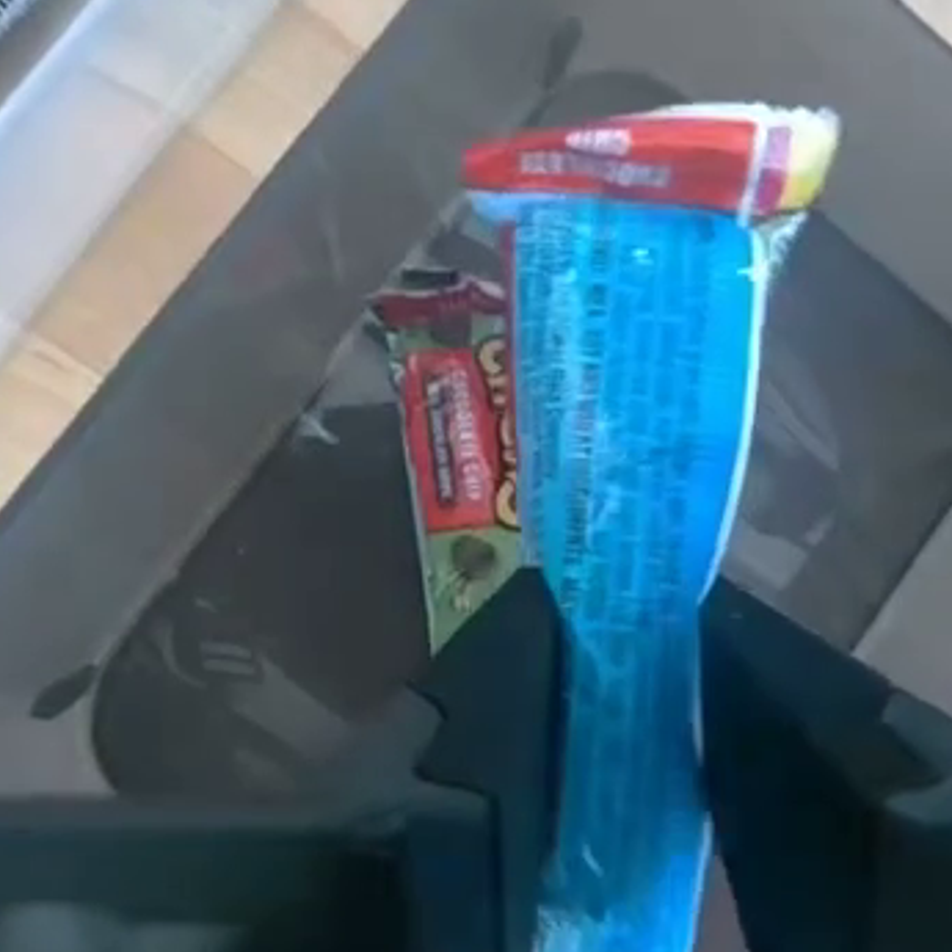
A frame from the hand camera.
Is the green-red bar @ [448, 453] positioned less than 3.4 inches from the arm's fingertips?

Yes.

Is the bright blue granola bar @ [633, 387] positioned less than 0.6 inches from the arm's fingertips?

No.

